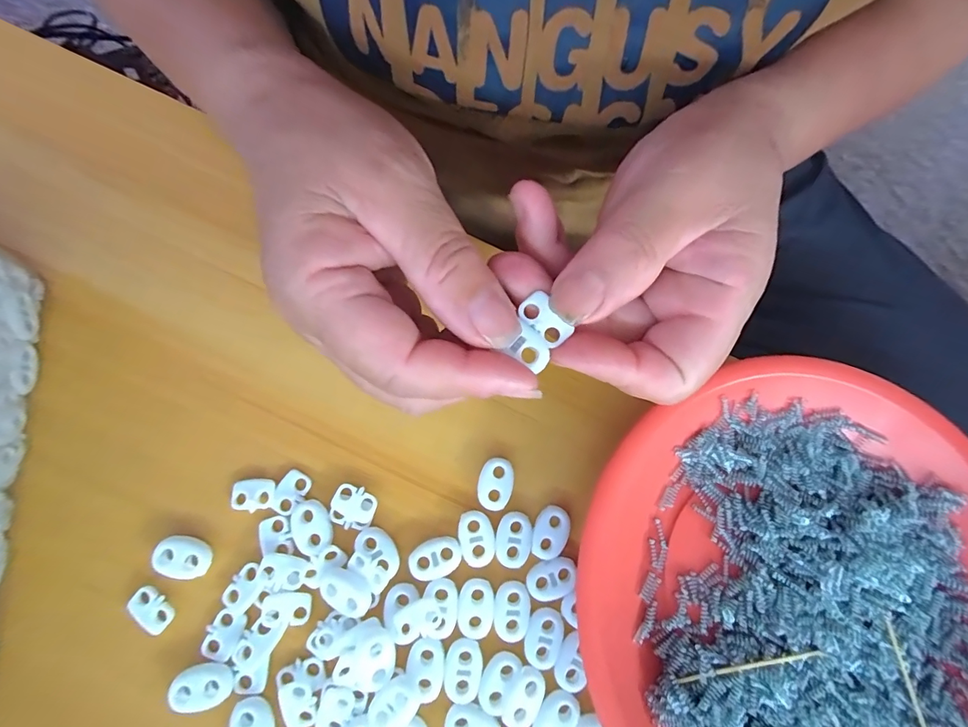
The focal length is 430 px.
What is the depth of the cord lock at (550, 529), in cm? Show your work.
Opposite edges: (557, 505), (544, 560)
Physical size ≈ 2.4 cm
Size in pixels = √((557 - 544)² + (560 - 505)²) = 57 px
Depth = focal length × physical size / size in pixels = 430 × 2.4 / 57 = 18.1 cm
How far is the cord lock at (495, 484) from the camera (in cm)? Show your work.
Opposite edges: (501, 457), (489, 510)
Physical size ≈ 2.4 cm
Size in pixels = √((501 - 489)² + (510 - 457)²) = 54 px
Depth = focal length × physical size / size in pixels = 430 × 2.4 / 54 = 19.1 cm
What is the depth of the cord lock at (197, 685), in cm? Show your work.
Opposite edges: (168, 688), (233, 688)
Physical size ≈ 2.5 cm
Size in pixels = 233 - 168 = 65 px
Depth = focal length × physical size / size in pixels = 430 × 2.5 / 65 = 16.5 cm
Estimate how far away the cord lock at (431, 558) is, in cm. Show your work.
Opposite edges: (408, 559), (462, 558)
Physical size ≈ 2.2 cm
Size in pixels = √((462 - 408)² + (559 - 558)²) = 54 px
Depth = focal length × physical size / size in pixels = 430 × 2.2 / 54 = 17.5 cm
